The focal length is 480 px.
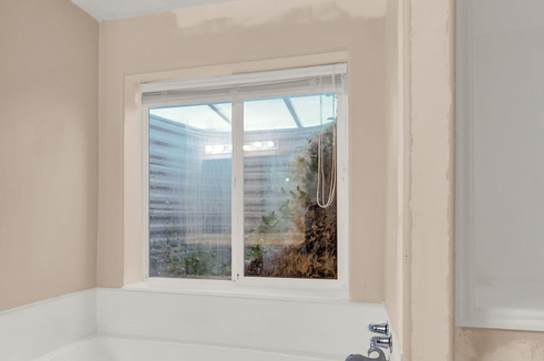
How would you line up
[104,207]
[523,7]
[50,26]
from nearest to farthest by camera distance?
[523,7] → [50,26] → [104,207]

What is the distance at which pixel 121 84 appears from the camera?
2.79 metres

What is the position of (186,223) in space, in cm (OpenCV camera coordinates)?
(-55, 27, 295)

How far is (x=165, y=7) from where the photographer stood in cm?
271

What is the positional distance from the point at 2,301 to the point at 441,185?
5.93 ft

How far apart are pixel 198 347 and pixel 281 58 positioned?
5.34 feet

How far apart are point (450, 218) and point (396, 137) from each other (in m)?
0.50

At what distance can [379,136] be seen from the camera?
2478 millimetres

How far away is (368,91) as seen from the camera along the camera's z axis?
2.51 metres

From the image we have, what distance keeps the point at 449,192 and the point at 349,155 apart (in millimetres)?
1156

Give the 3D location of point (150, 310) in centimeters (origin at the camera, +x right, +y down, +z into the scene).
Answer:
(-71, 75, 263)

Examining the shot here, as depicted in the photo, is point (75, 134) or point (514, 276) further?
point (75, 134)

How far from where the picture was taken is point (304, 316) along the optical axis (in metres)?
2.48

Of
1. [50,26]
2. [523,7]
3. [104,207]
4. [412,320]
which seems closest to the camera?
[412,320]

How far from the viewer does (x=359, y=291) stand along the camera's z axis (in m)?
2.48

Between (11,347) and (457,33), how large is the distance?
6.92ft

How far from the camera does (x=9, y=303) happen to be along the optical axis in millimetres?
1969

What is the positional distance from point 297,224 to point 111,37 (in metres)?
1.59

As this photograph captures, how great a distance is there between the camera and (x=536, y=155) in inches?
78.1

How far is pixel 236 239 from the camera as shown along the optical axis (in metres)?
2.84

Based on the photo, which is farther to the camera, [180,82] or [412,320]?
[180,82]

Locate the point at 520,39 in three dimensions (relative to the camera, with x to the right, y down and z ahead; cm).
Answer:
(93, -54, 203)
